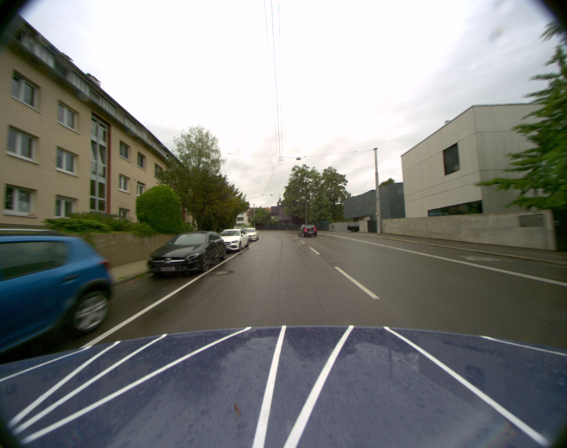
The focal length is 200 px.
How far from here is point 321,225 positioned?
3805cm

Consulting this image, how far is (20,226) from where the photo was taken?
9.46 meters

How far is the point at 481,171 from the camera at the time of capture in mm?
11274

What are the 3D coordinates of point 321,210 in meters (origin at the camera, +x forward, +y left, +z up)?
(38.75, -7.16, 3.10)

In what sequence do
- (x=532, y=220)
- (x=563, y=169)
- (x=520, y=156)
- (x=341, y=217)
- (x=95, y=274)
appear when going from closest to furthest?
(x=95, y=274), (x=563, y=169), (x=532, y=220), (x=520, y=156), (x=341, y=217)

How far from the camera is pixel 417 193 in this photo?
16.7 m

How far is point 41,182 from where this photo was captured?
10.4m

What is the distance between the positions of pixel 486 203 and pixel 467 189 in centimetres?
135

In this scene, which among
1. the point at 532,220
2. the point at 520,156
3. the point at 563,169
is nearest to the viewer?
the point at 563,169

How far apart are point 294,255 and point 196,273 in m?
5.71

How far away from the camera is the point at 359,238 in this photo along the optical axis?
699 inches

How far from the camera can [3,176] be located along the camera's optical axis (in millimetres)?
8921

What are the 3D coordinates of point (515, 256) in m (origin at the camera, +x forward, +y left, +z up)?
(7.40, -8.56, -1.11)

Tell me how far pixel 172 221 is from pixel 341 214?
3662cm

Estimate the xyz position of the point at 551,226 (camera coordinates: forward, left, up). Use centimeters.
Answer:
(710, -953, -1)

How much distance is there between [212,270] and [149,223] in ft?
14.9

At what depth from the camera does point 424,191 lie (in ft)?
51.6

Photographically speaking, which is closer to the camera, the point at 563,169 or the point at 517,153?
the point at 563,169

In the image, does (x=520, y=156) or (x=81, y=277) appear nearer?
(x=81, y=277)

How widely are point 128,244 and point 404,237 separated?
694 inches

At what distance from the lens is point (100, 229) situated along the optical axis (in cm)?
719

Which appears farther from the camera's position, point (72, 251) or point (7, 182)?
point (7, 182)

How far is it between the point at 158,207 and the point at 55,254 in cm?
776
